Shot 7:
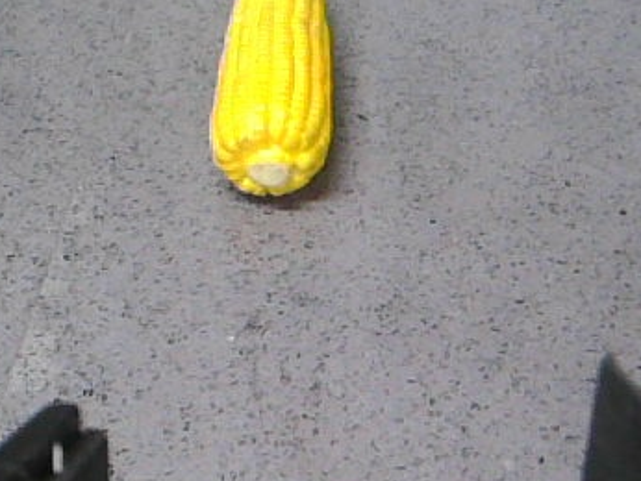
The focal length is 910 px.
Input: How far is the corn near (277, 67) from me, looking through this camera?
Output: 38.8 centimeters or so.
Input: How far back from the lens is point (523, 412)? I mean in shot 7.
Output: Its depth is about 32.6 centimeters.
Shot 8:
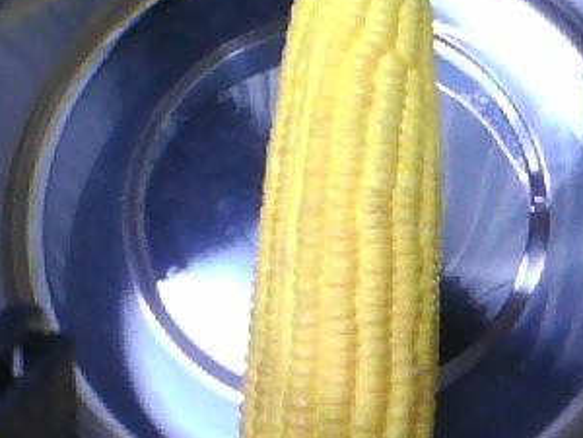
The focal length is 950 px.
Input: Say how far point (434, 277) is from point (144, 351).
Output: Looks like 10.8 centimeters.
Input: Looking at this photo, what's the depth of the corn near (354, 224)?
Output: The camera is 22.6 centimeters from the corn near (354, 224).
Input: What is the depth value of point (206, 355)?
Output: It's roughly 30.7 centimeters from the lens.
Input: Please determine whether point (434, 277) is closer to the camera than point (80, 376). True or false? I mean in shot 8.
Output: True.
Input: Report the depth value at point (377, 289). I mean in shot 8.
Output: 22.1 centimeters from the camera.
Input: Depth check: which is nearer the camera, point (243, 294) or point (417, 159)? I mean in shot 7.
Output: Point (243, 294) is the nearer one.
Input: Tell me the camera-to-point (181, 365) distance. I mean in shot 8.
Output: 30.5 centimeters.
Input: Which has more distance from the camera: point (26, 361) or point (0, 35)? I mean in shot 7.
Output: I think point (0, 35).
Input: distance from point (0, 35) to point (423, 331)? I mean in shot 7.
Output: Around 27.7 centimeters.
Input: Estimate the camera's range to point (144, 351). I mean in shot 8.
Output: Close to 30.4 centimeters.
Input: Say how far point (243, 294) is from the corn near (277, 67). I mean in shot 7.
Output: About 10.0 centimeters, straight-line.
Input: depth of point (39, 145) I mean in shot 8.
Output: I'd say 28.8 centimeters.
